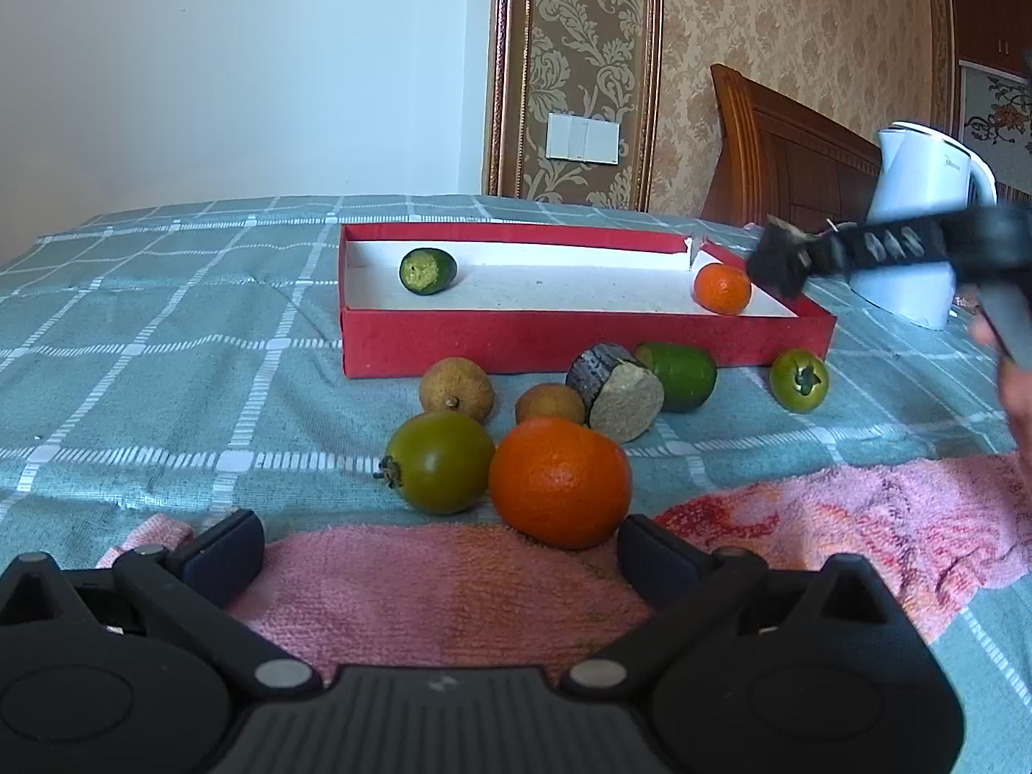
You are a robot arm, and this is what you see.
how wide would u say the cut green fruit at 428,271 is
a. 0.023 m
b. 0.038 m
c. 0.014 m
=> b
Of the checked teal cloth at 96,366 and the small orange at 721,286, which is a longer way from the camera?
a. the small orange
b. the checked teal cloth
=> a
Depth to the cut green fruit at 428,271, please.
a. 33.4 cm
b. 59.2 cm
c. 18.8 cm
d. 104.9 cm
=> a
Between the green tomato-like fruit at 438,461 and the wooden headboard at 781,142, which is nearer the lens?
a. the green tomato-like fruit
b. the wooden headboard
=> a
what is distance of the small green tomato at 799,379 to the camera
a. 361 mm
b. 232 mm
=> b
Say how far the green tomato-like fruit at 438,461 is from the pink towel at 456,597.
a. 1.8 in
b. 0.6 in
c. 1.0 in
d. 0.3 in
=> a
